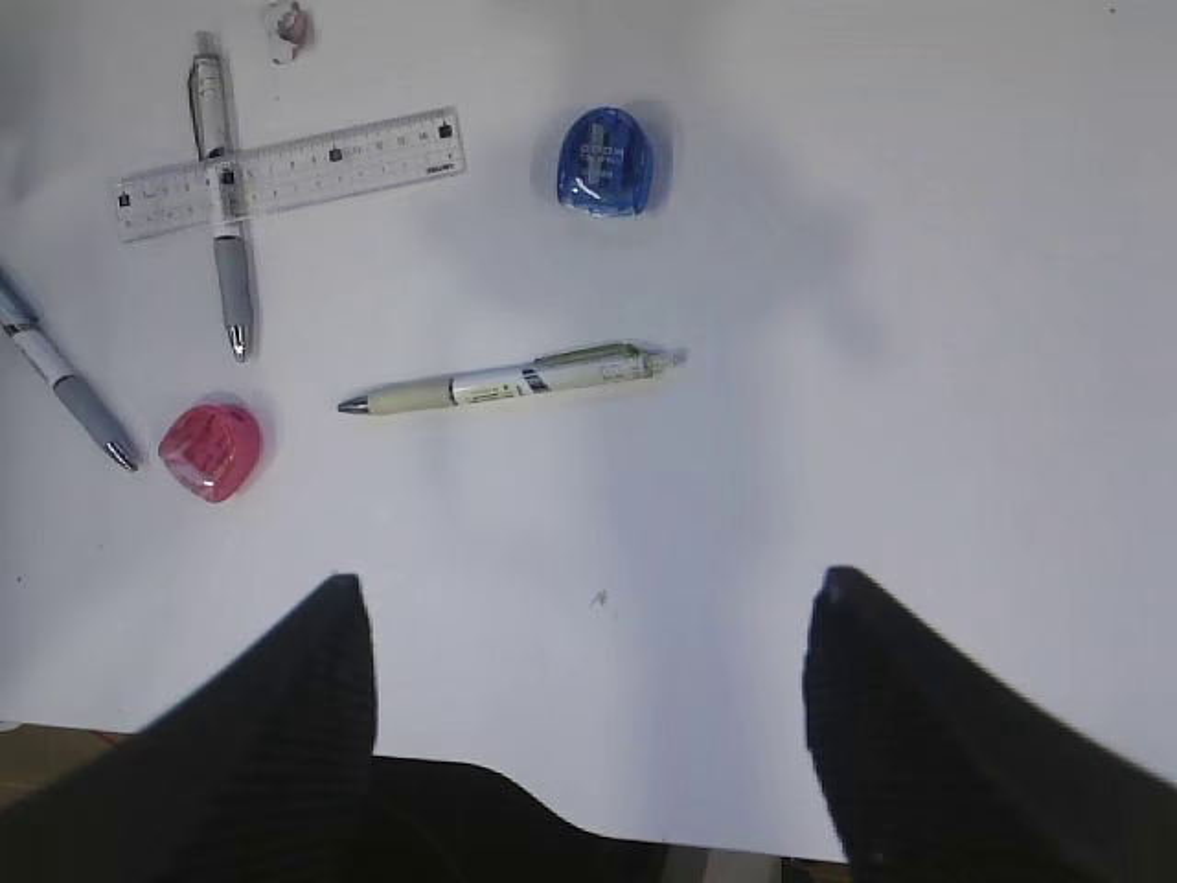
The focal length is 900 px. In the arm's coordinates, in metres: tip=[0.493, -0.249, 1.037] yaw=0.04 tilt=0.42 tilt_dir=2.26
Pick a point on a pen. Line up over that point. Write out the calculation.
Pen: at (615, 363)
Where the gripper would land: (732, 415)
Gap right in the image ≈ -0.046 m
Gap up in the image ≈ 0.020 m
Image right, in the arm's axes = (cos(yaw), sin(yaw)) = (cos(0.04), sin(0.04)) = (0.999, 0.040)
Image up, in the arm's axes = (-sin(yaw), cos(yaw)) = (-0.040, 0.999)
Move = gap right × image right + gap up × image up = -0.046 × (0.999, 0.040) + 0.020 × (-0.040, 0.999) = (-0.047, 0.018) m
Goal = tip + move = (0.493, -0.249) + (-0.047, 0.018) = (0.446, -0.231) m
Distance to move = √((-0.047)² + 0.018²) = 0.050 m
Lined up to begin with (within 0.02 m)? 0.050 ≥ 0.02, so no
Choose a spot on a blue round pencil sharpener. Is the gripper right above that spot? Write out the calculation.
Blue round pencil sharpener: at (607, 155)
Where the gripper would land: (732, 415)
Gap right in the image ≈ -0.049 m
Gap up in the image ≈ 0.101 m
Image right, in the arm's axes = (cos(yaw), sin(yaw)) = (cos(0.04), sin(0.04)) = (0.999, 0.040)
Image up, in the arm's axes = (-sin(yaw), cos(yaw)) = (-0.040, 0.999)
Move = gap right × image right + gap up × image up = -0.049 × (0.999, 0.040) + 0.101 × (-0.040, 0.999) = (-0.053, 0.099) m
Goal = tip + move = (0.493, -0.249) + (-0.053, 0.099) = (0.440, -0.150) m
Distance to move = √((-0.053)² + 0.099²) = 0.112 m
Lined up (within 0.02 m)? 0.112 ≥ 0.02, so no
